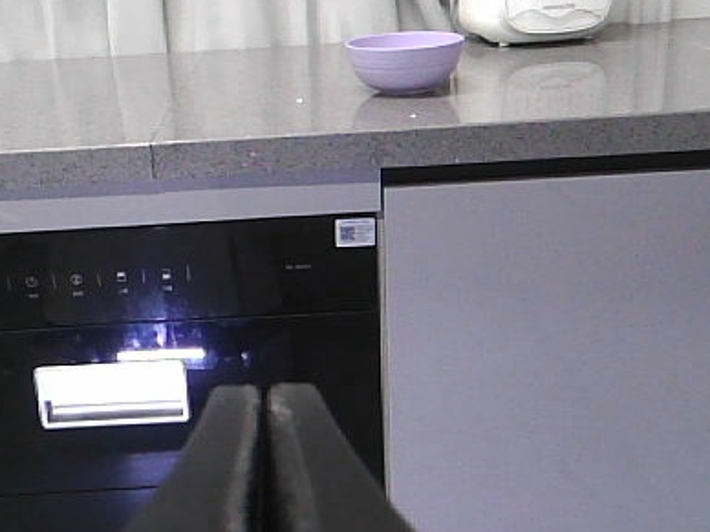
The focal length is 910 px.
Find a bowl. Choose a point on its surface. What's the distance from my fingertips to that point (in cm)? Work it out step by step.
Where the fingertips would meet: at (268, 453), depth ≈ 12.0 cm
Bowl: at (399, 63), depth ≈ 99.5 cm
Forward = object depth − fingertip depth = 99.5 − 12.0 = 87.5 cm
Right of the fingertips ≈ 14.4 cm
Down from the fingertips ≈ -20.6 cm
Distance = √(forward² + right² + down²) = √(87.5² + 14.4² + (-20.6)²) = 91.0 cm
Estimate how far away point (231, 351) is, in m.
0.993
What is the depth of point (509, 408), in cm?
100.6
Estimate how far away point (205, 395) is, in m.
1.011
